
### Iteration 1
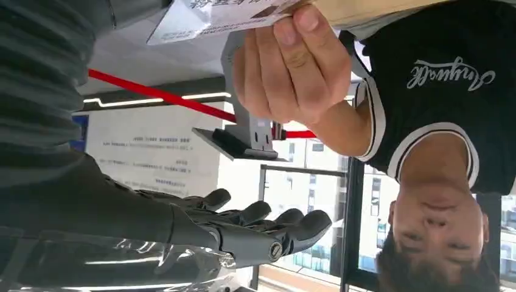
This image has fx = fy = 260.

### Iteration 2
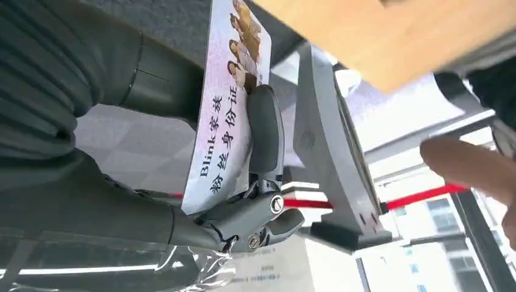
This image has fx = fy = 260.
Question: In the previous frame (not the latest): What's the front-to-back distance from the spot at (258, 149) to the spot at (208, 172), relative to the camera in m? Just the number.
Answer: 2.22

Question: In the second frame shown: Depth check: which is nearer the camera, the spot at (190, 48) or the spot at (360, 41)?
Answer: spot at (360, 41)

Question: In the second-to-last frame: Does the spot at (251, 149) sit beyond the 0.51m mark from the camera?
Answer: Yep

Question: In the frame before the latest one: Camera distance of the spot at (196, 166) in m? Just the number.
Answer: 3.63

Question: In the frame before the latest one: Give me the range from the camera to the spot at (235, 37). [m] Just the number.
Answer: 1.42

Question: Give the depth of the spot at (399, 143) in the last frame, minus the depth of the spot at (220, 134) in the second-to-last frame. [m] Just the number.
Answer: 2.10

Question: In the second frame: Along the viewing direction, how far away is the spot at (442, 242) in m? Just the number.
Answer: 3.12

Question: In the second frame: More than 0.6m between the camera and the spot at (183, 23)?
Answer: Yep

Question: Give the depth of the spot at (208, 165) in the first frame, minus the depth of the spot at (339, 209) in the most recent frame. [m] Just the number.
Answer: 2.40

